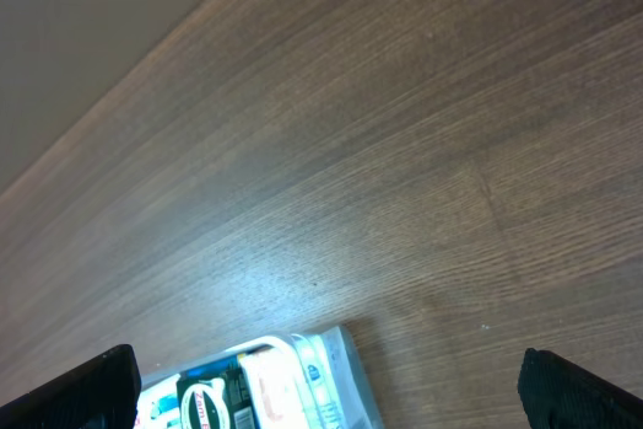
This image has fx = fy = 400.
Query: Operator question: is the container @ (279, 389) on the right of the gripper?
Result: no
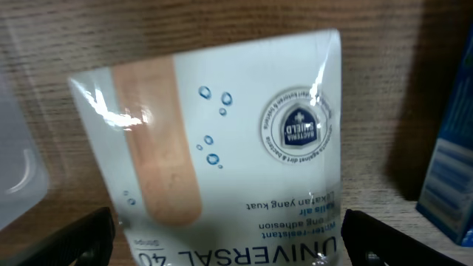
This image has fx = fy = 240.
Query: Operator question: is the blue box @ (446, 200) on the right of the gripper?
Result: yes
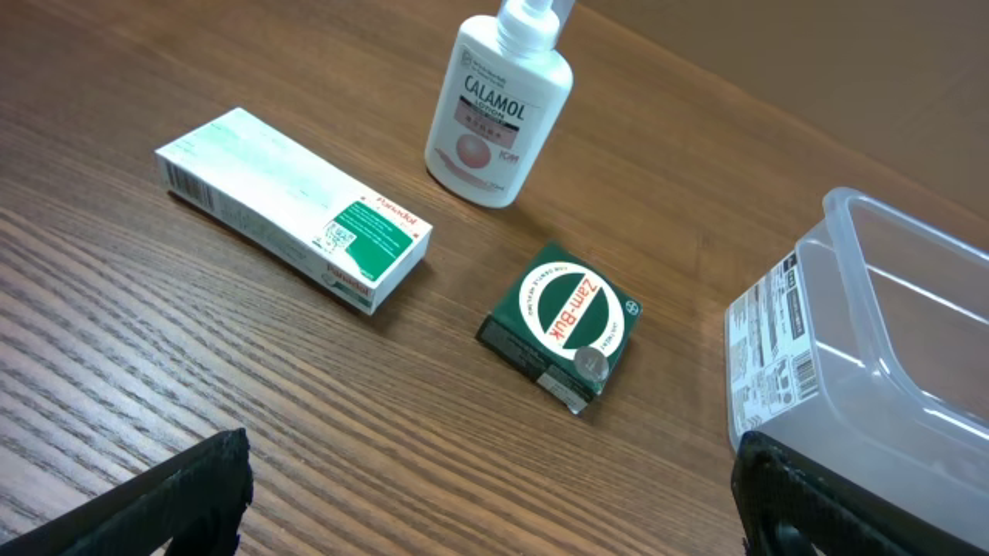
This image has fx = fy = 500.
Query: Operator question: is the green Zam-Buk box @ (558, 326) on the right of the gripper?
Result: yes
